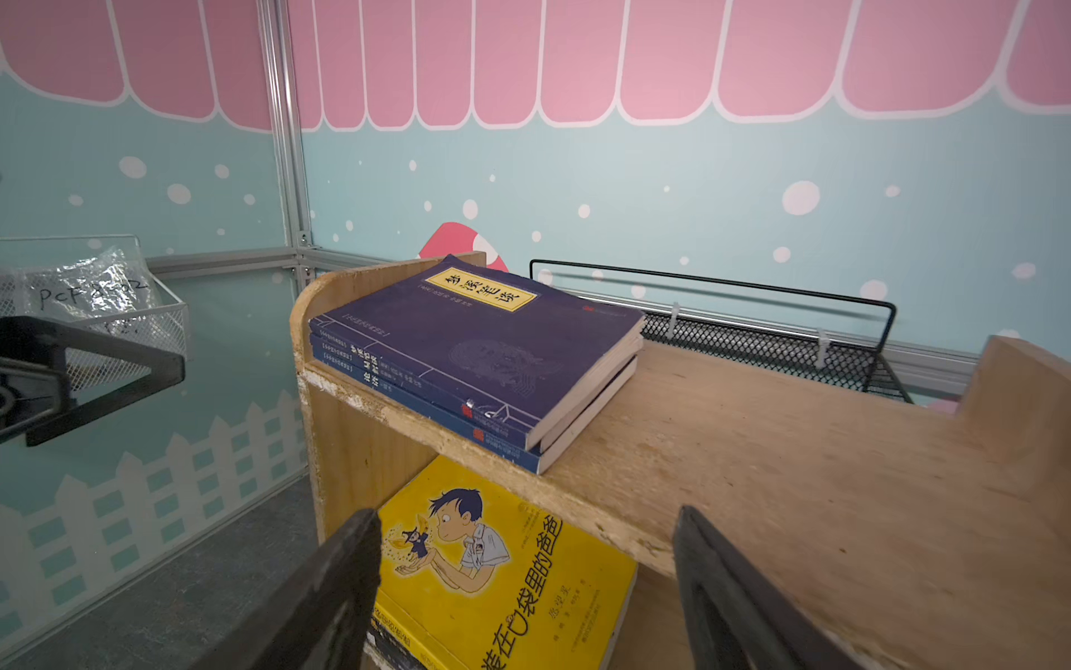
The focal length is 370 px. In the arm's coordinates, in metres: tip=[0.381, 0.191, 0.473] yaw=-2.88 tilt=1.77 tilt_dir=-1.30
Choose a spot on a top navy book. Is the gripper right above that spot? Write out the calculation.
Top navy book: pixel (488, 336)
Spot straight below the gripper: (513, 649)
Offset right in the picture ~ -0.020 m
Offset up in the picture ~ 0.137 m
Picture right, in the arm's axes = (cos(yaw), sin(yaw)) = (cos(-2.88), sin(-2.88)) = (-0.966, -0.259)
Picture up, in the arm's axes = (-sin(yaw), cos(yaw)) = (0.259, -0.966)
Move = offset right * picture right + offset up * picture up = -0.020 * (-0.966, -0.259) + 0.137 * (0.259, -0.966) = (0.055, -0.127) m
Target = tip + move = (0.381, 0.191) + (0.055, -0.127) = (0.436, 0.064) m
Length of the move = sqrt(0.055**2 + (-0.127)**2) = 0.138 m
Lined up (within 0.02 m)? 0.138 >= 0.02, so no
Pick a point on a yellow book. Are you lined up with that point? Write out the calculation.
Yellow book: pixel (503, 589)
Spot straight below the gripper: (513, 649)
Offset right in the picture ~ -0.002 m
Offset up in the picture ~ 0.143 m
Picture right, in the arm's axes = (cos(yaw), sin(yaw)) = (cos(-2.88), sin(-2.88)) = (-0.966, -0.259)
Picture up, in the arm's axes = (-sin(yaw), cos(yaw)) = (0.259, -0.966)
Move = offset right * picture right + offset up * picture up = -0.002 * (-0.966, -0.259) + 0.143 * (0.259, -0.966) = (0.039, -0.138) m
Target = tip + move = (0.381, 0.191) + (0.039, -0.138) = (0.420, 0.053) m
Length of the move = sqrt(0.039**2 + (-0.138)**2) = 0.143 m
Lined up (within 0.02 m)? 0.143 >= 0.02, so no
